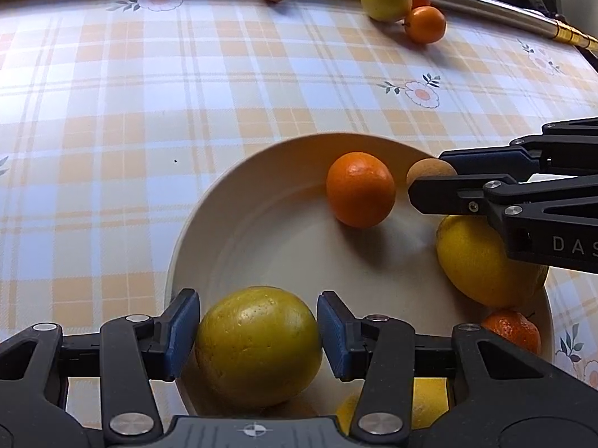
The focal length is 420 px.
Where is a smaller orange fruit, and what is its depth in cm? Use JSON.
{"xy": [359, 181], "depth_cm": 19.0}
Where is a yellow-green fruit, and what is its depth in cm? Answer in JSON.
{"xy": [258, 354], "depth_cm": 11.8}
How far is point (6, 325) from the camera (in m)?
0.163
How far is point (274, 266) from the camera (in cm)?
19.8
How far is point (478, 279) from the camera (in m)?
0.173
